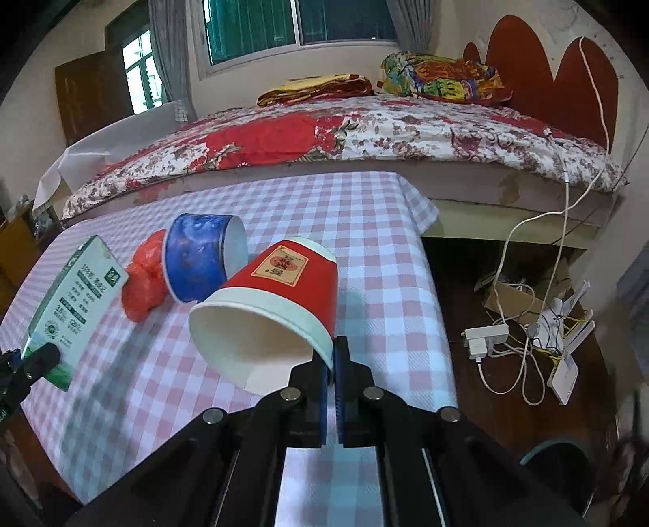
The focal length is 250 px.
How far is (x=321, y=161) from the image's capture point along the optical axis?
1.330 feet

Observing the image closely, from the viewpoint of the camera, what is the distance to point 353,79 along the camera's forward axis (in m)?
0.757

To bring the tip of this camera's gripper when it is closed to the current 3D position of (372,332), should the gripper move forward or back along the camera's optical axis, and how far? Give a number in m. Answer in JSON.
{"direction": "forward", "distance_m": 0.045}

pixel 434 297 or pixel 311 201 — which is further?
pixel 311 201

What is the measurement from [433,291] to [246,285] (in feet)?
0.535

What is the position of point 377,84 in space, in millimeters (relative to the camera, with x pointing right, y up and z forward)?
(292, 1145, 1110)

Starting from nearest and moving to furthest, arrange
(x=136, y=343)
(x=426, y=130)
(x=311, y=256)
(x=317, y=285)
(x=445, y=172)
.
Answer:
(x=317, y=285) < (x=311, y=256) < (x=136, y=343) < (x=426, y=130) < (x=445, y=172)

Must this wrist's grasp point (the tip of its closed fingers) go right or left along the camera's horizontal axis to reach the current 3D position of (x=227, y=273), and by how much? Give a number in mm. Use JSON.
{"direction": "left", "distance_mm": 80}

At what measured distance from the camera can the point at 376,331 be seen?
0.574 feet

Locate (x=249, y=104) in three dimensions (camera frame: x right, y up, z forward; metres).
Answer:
(-0.632, 1.421, 1.582)

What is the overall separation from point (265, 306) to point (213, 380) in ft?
0.366

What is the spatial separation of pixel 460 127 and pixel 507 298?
1.623 feet

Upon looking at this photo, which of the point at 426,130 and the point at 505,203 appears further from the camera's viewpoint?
the point at 505,203

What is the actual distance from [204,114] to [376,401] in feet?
7.870

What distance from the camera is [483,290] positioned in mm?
685

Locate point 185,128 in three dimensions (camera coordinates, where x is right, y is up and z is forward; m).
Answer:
(-0.814, 0.865, 1.056)

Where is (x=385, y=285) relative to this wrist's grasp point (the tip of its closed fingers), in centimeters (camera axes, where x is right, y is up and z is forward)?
(4.7, 3.2, 7.5)

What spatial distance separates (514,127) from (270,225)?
1.943ft

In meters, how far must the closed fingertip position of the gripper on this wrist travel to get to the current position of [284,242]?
0.067

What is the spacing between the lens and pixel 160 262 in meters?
0.210

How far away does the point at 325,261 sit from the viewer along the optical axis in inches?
5.84

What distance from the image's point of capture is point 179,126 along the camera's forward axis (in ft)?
4.346

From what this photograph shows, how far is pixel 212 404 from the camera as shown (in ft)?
0.478

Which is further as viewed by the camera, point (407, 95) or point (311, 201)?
point (407, 95)

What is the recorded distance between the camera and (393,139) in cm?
37.3

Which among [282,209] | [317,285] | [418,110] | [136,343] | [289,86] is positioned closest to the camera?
[317,285]

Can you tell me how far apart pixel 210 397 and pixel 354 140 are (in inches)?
16.69
